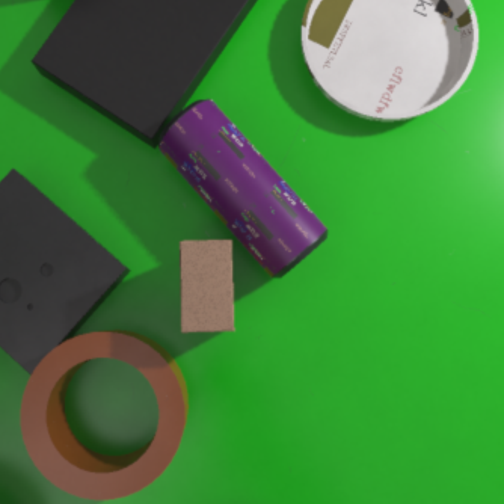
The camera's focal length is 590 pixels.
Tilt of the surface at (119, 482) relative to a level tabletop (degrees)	0
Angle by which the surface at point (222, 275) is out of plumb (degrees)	90
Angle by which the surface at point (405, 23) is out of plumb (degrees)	90
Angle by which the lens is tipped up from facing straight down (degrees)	7
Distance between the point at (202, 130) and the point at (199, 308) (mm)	126
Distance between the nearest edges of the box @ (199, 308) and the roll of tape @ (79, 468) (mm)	23
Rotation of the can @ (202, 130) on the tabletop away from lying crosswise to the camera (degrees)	49
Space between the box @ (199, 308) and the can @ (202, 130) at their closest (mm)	9
